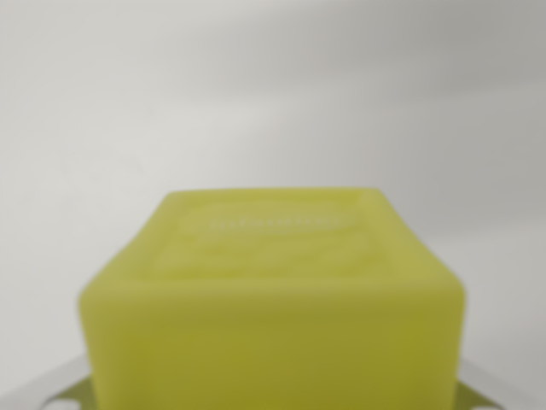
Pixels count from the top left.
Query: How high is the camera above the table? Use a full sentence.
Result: The lens's height over the table is 35.2 centimetres.
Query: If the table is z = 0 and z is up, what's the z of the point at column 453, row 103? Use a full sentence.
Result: Measured up from the table, the point at column 453, row 103 is at 0.0 centimetres.
